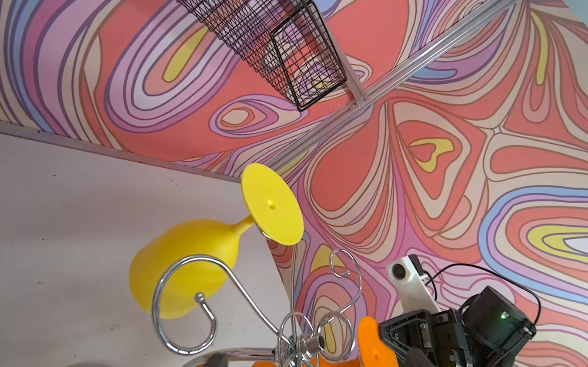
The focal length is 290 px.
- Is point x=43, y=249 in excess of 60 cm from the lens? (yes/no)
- No
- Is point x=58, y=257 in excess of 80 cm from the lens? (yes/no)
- No
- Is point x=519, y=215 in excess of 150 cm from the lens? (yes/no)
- No
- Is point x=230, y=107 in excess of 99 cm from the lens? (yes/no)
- No
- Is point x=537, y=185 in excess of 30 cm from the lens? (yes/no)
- Yes
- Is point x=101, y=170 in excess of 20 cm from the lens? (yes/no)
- Yes
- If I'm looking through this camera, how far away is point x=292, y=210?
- 27.7 cm
